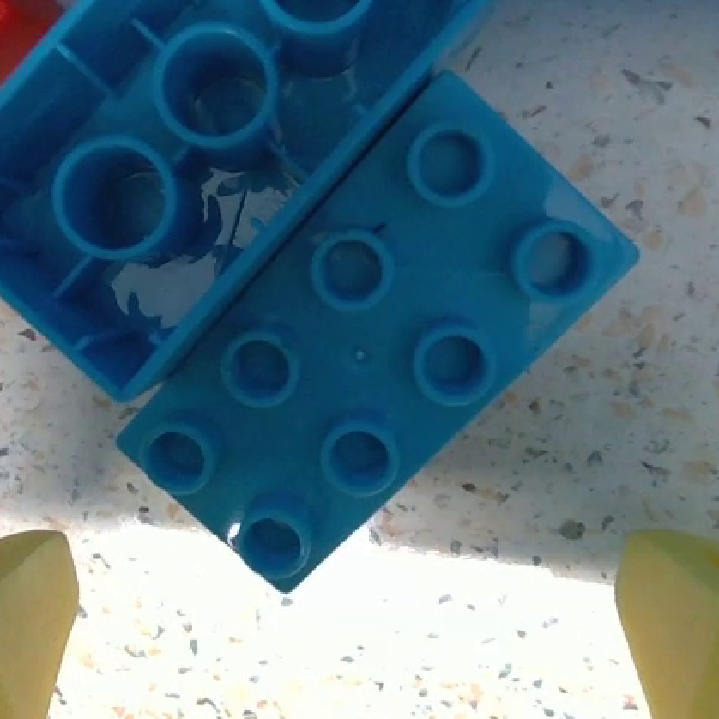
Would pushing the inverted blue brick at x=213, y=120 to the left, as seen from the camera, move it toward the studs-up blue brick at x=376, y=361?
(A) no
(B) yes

A

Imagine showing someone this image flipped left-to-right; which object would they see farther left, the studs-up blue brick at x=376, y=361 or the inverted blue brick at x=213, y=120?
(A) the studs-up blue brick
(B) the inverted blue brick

A

